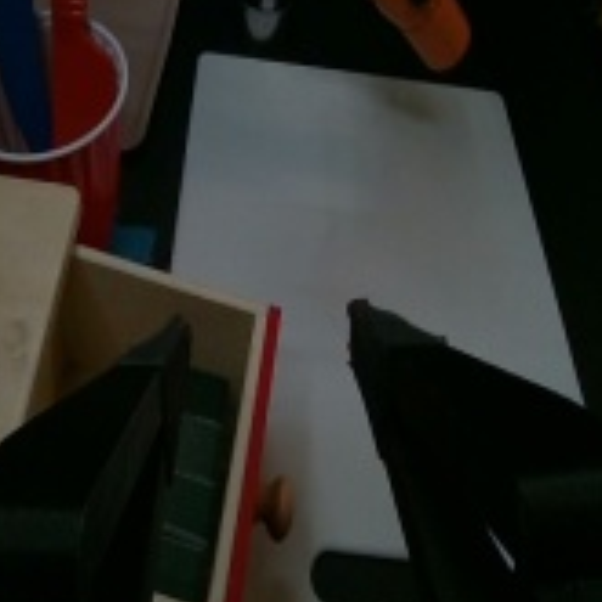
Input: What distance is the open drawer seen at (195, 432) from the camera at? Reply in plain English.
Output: From the viewpoint of this photo, the open drawer seen at (195, 432) is 290 mm away.
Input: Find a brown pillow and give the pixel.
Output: I don't see any brown pillow in this image.
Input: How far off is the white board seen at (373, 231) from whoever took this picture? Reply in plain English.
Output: From the lens, the white board seen at (373, 231) is about 433 mm away.
